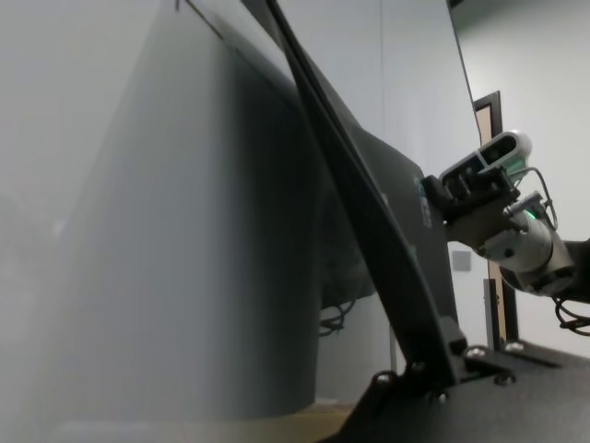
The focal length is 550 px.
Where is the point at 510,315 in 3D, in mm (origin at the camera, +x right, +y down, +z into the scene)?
(863, 342, 2311)

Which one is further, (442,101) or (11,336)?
(442,101)

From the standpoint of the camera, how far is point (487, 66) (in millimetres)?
2547

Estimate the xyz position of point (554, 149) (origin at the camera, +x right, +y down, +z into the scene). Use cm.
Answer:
(99.9, -32.6, 221.1)

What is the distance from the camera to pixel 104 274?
0.149m

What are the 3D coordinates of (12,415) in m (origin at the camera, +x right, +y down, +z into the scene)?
(-0.064, 0.040, 0.123)

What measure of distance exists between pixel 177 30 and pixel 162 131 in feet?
0.118

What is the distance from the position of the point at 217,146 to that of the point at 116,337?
0.081 meters

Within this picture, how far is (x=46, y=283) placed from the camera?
13.3 cm

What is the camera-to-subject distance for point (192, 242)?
0.186 meters

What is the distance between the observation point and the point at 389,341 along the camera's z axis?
16.42 inches

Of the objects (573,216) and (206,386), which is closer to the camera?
(206,386)

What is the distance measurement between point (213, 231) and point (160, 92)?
0.051m

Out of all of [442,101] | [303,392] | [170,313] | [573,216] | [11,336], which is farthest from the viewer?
[573,216]

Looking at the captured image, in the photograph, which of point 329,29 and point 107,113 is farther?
point 329,29

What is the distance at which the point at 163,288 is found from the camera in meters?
0.171

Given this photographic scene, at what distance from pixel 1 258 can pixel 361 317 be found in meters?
0.260

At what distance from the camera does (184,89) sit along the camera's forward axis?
0.611 ft

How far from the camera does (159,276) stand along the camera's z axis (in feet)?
0.557

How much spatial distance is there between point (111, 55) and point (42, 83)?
2.6 centimetres

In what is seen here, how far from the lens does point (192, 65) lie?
0.625ft

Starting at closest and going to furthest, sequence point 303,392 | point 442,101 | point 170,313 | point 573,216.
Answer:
point 170,313, point 303,392, point 442,101, point 573,216

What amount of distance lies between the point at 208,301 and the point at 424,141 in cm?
48.6
